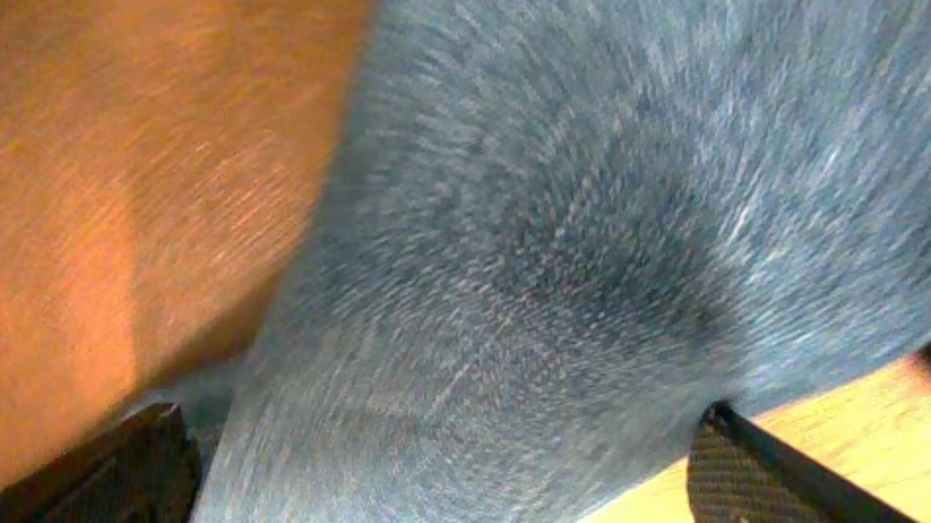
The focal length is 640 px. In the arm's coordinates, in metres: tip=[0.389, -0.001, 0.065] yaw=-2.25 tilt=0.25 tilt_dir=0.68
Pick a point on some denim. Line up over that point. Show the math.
Denim: at (708, 160)
Spot straight below the gripper: (509, 252)
Gap right in the picture ~ 0.041 m
Gap up in the picture ~ 0.027 m
Picture right, in the arm's axes = (cos(yaw), sin(yaw)) = (cos(-2.25), sin(-2.25)) = (-0.628, -0.778)
Picture up, in the arm's axes = (-sin(yaw), cos(yaw)) = (0.778, -0.628)
Move = gap right * picture right + gap up * picture up = 0.041 * (-0.628, -0.778) + 0.027 * (0.778, -0.628) = (-0.005, -0.049) m
Goal = tip + move = (0.389, -0.001) + (-0.005, -0.049) = (0.384, -0.050) m
Distance to move = sqrt((-0.005)**2 + (-0.049)**2) = 0.049 m
Lined up before moving (within 0.02 m)? 0.049 >= 0.02, so no
